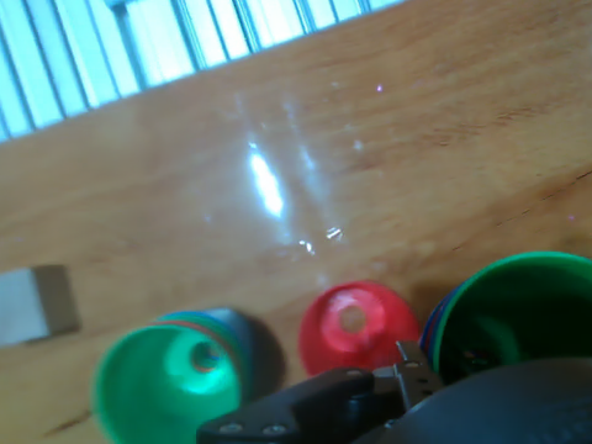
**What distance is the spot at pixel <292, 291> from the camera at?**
43.7 cm

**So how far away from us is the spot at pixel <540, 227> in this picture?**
42.2 cm

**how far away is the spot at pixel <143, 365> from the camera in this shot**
36.0 cm

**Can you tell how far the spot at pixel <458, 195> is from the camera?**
42.7 cm

